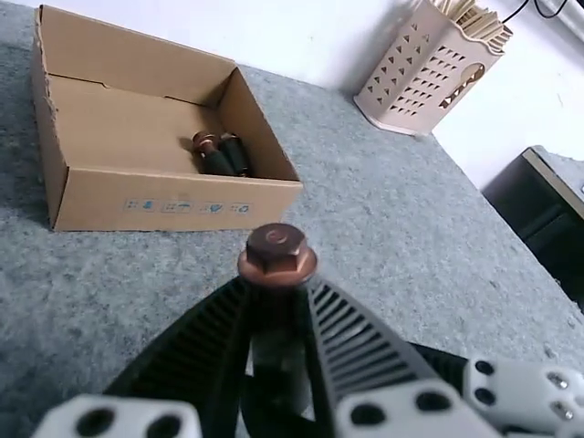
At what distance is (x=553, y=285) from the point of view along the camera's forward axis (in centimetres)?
53.8

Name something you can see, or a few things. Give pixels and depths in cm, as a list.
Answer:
- bolt (276, 251): 11.7 cm

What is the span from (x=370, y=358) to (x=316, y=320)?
0.018 meters

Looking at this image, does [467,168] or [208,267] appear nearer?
[208,267]

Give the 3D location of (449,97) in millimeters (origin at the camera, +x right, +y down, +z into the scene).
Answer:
(213, -164, 557)

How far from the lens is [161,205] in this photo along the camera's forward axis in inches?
9.31

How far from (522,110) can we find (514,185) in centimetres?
34.2

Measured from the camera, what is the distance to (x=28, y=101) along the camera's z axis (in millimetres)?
275

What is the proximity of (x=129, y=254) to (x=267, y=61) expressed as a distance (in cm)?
32.6

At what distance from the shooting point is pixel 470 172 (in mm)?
883

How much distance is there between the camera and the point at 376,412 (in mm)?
74

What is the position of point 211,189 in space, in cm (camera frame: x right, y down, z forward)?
(-4.7, -1.7, 24.3)

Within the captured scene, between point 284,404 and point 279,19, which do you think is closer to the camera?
point 284,404

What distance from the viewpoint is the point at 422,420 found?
70mm

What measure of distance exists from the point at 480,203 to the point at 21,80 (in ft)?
1.853

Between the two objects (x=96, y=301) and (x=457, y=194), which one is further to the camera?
(x=457, y=194)

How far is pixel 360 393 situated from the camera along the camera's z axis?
0.080m

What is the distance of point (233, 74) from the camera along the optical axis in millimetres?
367
